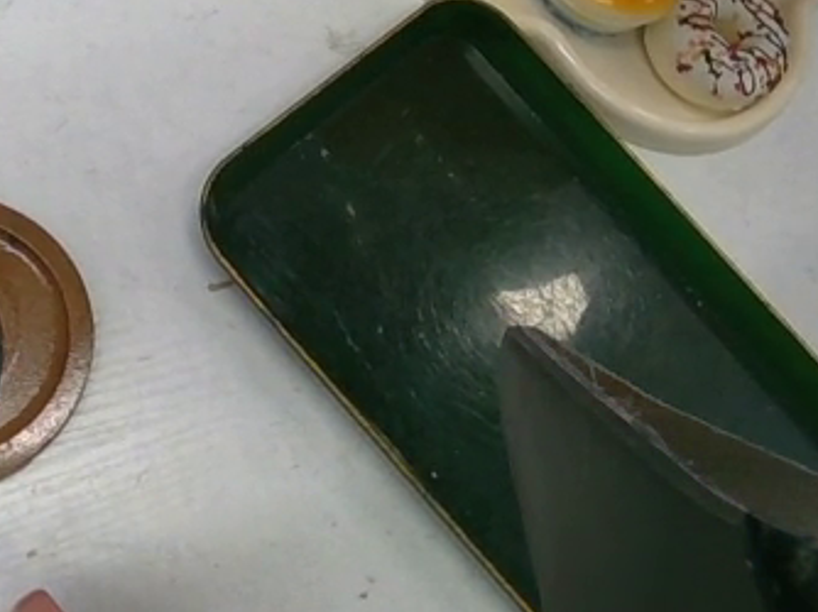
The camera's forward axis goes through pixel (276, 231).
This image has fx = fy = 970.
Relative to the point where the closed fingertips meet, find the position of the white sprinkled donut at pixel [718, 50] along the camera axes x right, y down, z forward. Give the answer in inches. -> [8.3, -4.0, 11.7]
